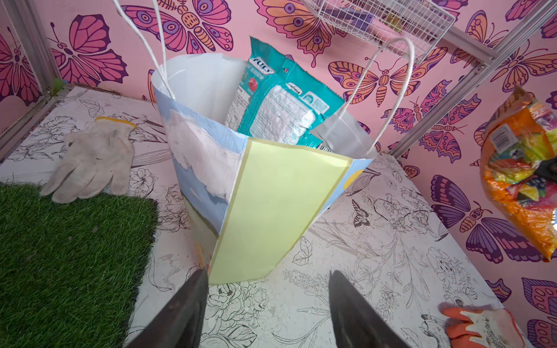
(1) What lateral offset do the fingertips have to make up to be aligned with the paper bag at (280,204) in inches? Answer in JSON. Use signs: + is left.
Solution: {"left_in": -0.6}
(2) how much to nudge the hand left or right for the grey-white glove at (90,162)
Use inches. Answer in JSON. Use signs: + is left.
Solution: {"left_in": 12.7}
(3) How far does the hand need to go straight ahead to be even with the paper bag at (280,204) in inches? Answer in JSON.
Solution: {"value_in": 4.2}
